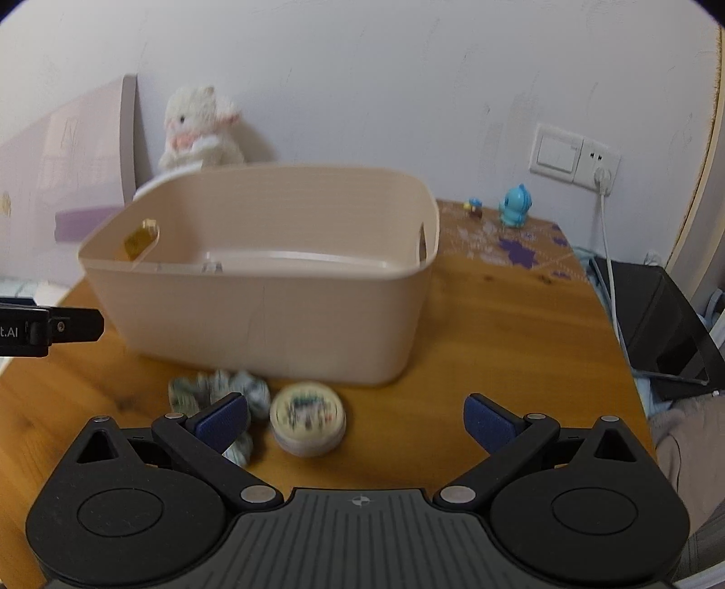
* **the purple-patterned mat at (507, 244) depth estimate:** 47.1 cm
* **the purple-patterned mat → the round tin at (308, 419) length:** 39.8 cm
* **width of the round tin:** 5.5 cm
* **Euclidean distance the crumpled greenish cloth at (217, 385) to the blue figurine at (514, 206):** 50.0 cm
